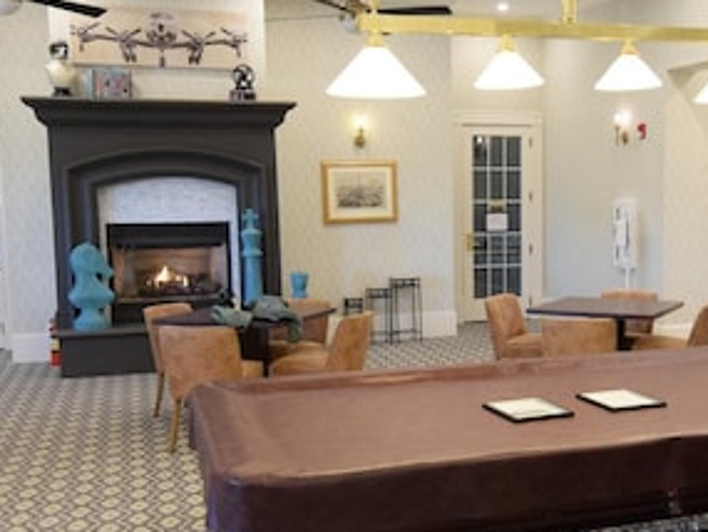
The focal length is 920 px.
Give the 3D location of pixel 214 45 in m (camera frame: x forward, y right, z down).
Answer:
(8.99, -1.26, -2.04)

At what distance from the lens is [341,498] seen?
2.42 m

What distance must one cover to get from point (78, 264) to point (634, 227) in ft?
17.3

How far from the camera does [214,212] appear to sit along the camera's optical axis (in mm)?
9303

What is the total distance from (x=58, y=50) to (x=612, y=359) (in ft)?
21.2

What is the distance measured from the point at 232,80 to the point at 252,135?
55 centimetres

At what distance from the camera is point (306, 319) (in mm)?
7011

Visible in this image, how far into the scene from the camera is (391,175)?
395 inches

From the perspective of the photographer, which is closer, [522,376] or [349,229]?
[522,376]

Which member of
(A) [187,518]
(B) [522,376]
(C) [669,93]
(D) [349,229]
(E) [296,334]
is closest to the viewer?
(B) [522,376]

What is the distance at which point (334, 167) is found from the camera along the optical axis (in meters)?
9.92

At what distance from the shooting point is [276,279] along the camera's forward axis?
29.7ft

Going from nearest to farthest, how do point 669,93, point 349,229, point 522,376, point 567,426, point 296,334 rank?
point 567,426 → point 522,376 → point 296,334 → point 669,93 → point 349,229

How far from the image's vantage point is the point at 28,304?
31.1 ft

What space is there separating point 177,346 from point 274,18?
5.21 metres

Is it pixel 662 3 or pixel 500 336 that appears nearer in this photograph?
pixel 500 336

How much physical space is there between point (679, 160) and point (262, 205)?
13.3ft

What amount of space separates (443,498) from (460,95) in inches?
353

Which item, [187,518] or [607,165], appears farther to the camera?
[607,165]

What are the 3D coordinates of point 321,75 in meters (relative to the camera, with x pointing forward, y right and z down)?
(9.87, -0.30, -1.98)

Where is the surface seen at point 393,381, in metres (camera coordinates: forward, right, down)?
(3.60, 0.16, 0.46)

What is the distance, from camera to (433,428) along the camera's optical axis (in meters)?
2.90

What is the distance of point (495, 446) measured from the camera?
264cm
